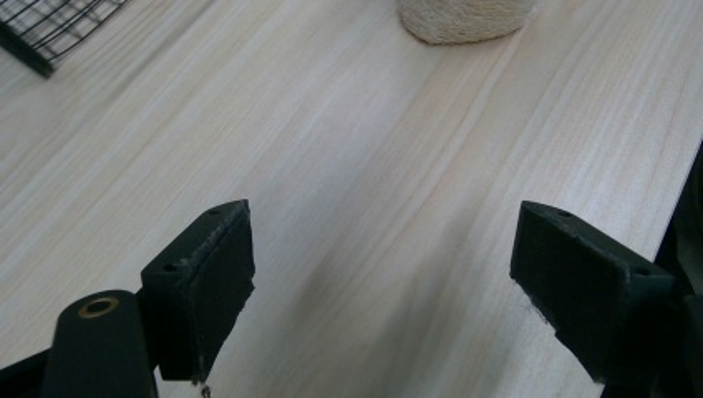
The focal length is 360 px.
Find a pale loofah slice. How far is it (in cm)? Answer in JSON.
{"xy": [445, 20], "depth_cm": 14.8}
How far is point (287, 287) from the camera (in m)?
0.131
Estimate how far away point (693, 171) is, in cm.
14.1
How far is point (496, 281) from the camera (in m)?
0.128
